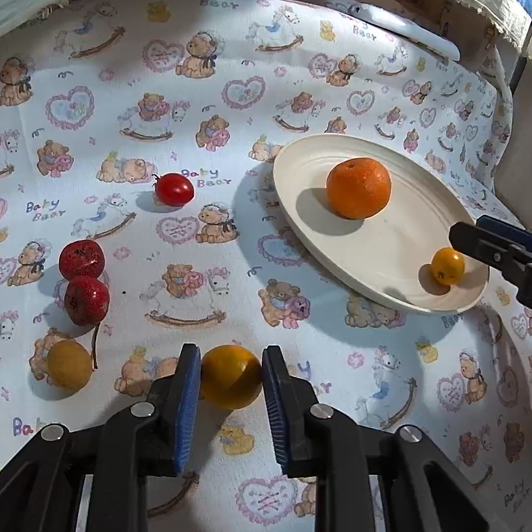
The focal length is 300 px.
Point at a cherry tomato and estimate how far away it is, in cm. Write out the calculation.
Pixel: (173, 189)
Edges: (155, 189), (194, 189)
Apparent size = 194 - 155 = 39 px
True size ≈ 2.7 cm
Distance from the camera = focal length · true size / apparent size = 300 · 2.7 / 39 = 20.8 cm
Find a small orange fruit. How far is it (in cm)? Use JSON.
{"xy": [357, 184], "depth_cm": 18.2}
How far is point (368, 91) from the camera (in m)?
0.233
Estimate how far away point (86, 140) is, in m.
0.190
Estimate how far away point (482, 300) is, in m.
0.186
